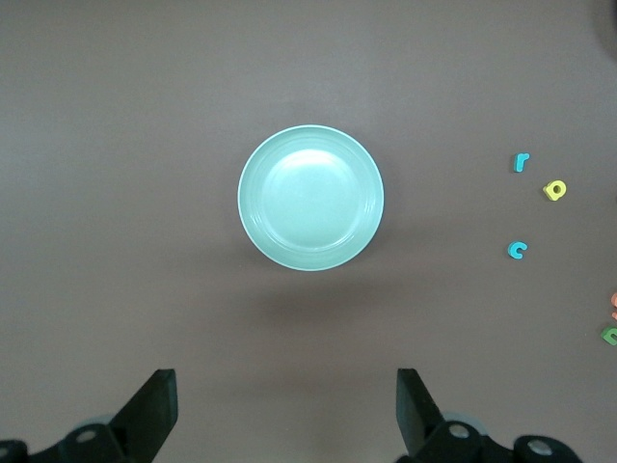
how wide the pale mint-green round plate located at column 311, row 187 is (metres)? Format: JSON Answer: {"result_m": 0.196}
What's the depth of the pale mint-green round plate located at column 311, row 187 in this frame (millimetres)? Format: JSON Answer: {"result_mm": 519}
